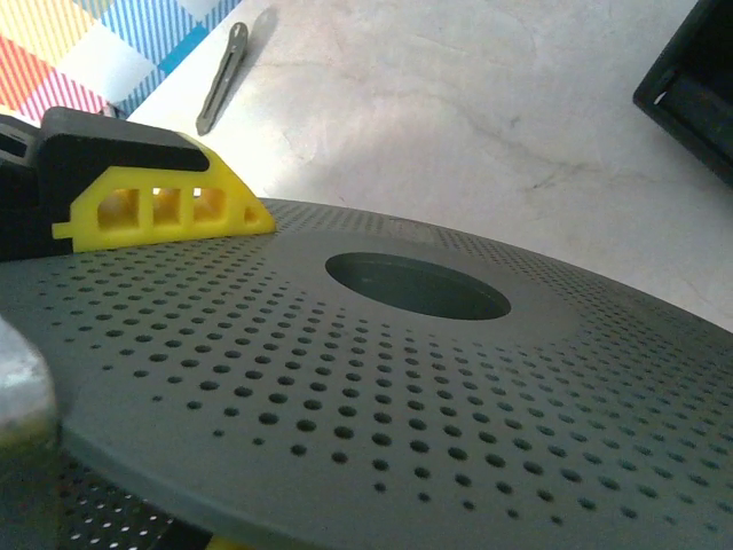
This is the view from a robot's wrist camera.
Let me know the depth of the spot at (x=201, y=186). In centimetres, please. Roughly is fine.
About 12 cm.

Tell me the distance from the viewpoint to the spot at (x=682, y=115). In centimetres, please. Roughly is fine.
About 25 cm from the camera.

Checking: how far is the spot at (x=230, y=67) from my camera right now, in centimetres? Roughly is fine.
Around 51 cm.

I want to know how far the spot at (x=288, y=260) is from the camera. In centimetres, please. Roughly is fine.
Approximately 12 cm.

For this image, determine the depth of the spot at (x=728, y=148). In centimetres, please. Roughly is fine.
24 cm from the camera.

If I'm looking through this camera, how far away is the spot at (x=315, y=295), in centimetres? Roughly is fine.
Somewhere near 10 cm.

